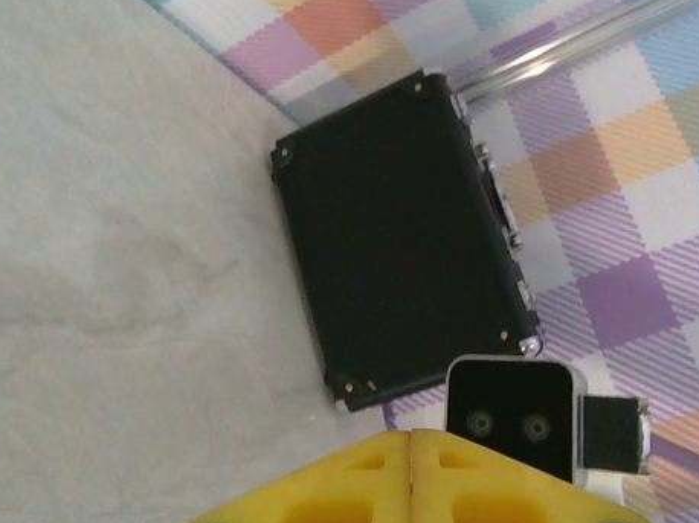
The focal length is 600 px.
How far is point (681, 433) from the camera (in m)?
0.618
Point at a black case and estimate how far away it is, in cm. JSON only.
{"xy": [403, 232], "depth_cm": 57.2}
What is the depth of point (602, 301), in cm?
68.8
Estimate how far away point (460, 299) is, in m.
0.542
